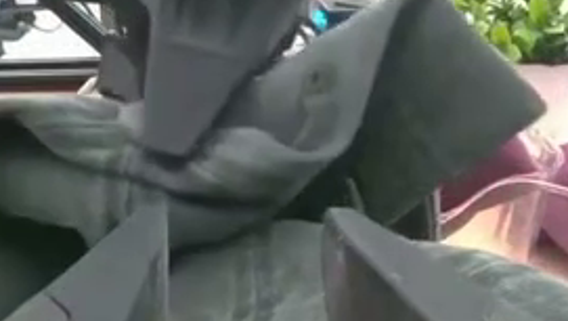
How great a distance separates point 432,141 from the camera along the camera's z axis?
0.184 meters

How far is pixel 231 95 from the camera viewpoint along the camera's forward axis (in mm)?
185

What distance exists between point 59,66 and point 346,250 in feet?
2.561

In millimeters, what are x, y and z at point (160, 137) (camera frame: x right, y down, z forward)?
(-33, -6, 176)

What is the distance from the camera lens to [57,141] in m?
0.171

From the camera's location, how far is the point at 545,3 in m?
0.577

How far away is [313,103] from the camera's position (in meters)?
0.181

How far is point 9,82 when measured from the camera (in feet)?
2.533

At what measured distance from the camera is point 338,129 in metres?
0.176

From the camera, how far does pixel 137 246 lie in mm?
87

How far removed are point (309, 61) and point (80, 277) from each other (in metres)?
0.120

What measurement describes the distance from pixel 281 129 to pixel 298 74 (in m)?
0.015

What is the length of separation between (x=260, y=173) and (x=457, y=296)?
0.100 meters

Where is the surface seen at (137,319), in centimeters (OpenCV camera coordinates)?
(-1.6, 1.7, 7.3)

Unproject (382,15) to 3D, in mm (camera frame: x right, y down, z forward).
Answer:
(24, -37, 178)

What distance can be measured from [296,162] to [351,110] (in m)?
0.019

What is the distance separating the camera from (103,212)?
6.75 inches
